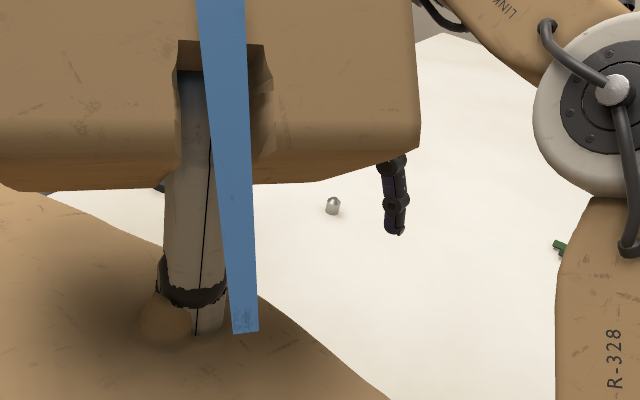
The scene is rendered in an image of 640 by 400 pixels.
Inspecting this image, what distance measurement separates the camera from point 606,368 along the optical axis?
0.262 metres

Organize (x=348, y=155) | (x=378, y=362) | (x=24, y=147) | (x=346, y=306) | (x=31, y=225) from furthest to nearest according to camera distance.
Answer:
(x=346, y=306) > (x=378, y=362) > (x=31, y=225) > (x=348, y=155) > (x=24, y=147)

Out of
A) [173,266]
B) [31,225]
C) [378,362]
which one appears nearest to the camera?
[173,266]

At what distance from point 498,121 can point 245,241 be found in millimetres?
1285

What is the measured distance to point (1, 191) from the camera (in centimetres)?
37.9

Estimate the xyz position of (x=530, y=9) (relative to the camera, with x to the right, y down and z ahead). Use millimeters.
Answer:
(122, -110, 331)

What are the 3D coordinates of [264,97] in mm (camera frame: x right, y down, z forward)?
(-22, -41, 231)

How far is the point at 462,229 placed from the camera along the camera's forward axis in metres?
0.950

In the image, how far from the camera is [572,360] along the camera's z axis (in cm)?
27.3

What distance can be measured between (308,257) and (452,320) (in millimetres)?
214

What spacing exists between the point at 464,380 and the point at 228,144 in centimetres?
55.4

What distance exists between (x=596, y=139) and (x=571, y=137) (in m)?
0.012

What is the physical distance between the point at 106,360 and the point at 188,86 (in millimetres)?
137

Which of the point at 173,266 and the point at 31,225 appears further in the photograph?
the point at 31,225

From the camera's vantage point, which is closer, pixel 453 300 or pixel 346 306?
pixel 346 306

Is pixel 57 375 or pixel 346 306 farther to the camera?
pixel 346 306

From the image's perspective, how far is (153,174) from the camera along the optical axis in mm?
255

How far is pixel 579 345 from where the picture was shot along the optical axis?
272mm

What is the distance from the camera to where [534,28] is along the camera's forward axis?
12.88 inches

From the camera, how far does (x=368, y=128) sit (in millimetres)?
241

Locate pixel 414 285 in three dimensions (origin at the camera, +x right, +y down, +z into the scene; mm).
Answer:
(133, 120, 805)

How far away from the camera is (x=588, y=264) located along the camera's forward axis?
0.276 m

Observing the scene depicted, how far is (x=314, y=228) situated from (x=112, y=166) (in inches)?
26.11
